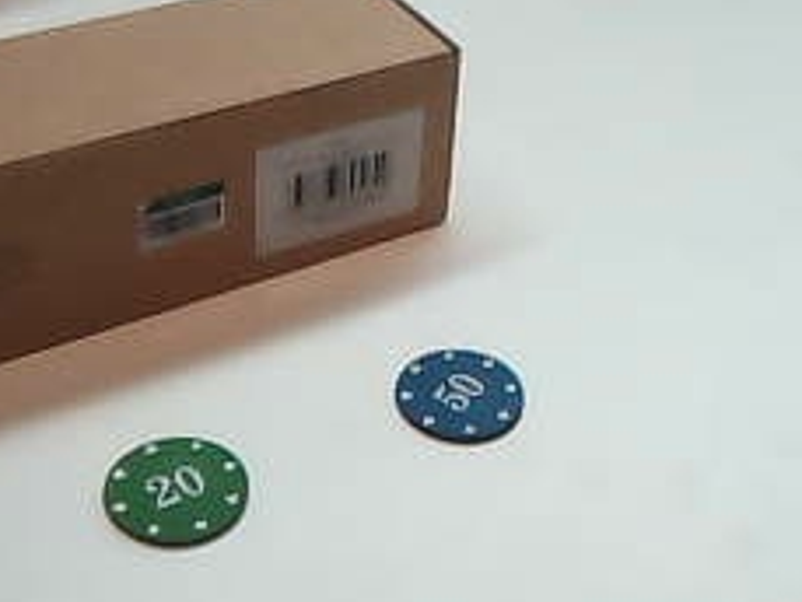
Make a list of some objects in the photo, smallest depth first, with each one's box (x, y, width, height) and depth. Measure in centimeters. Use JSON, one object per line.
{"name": "green poker chip", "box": [102, 438, 147, 112], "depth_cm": 42.8}
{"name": "blue poker chip", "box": [396, 350, 129, 94], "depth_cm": 47.0}

